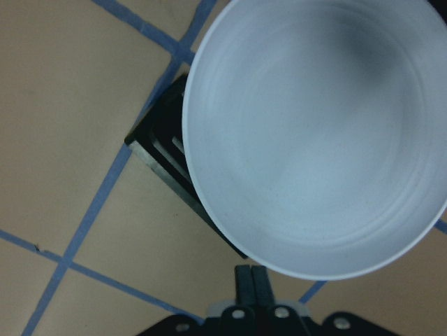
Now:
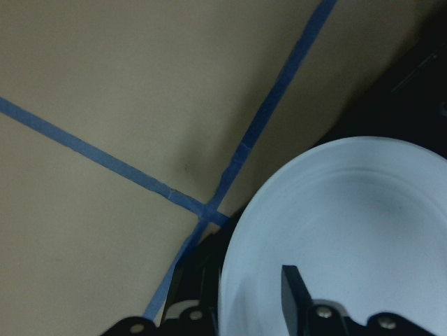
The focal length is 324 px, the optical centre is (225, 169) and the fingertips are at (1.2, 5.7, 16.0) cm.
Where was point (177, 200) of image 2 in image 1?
[150, 34]
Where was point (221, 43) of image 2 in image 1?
out of view
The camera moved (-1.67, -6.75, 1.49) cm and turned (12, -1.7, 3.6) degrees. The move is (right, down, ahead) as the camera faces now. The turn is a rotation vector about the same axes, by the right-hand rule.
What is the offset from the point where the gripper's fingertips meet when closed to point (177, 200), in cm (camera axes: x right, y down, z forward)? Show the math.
Match in image 1: (150, 34)
Lens distortion: small
Corrected for the turn = (150, 34) rotated by (-12, 1.7, -3.6) degrees = (158, 113)
Disparity in y = 113 - 200 = -87 px
Pixels from centre = 113 - 169 = -56 px
Depth = (focal length · move down - pixels from centre · move ahead) / disparity = (324 · (-6.75) - (-56) · 1.49) / (-87) = (-2187 - (-83.44)) / (-87) = -2103.56 / (-87) = 24.2 cm
Right of the camera = (x - centre x) · depth / focal length = (177 - 225) · 24.2 / 324 = -3.6 cm
Down from the camera = (y - centre y) · depth / focal length = (200 - 169) · 24.2 / 324 = 2.3 cm
Offset = (right, down, depth) - fingertips = (-3.6, 2.3, 24.2) - (1.2, 5.7, 16.0) = (-4.8, -3.4, 8.2) cm
Between the fingers? no
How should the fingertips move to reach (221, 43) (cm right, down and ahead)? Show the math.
Match in image 1: out of view, so can't triangulate
Depth by eye ≈ 21.9 cm
Right of the camera = (x - centre x) · depth / focal length = (221 - 225) · 21.9 / 324 = -0.3 cm
Down from the camera = (y - centre y) · depth / focal length = (43 - 169) · 21.9 / 324 = -8.5 cm
Offset = (right, down, depth) - fingertips = (-0.3, -8.5, 21.9) - (1.2, 5.7, 16.0) = (-1.5, -14.2, 5.9) cm
Between the fingers? no
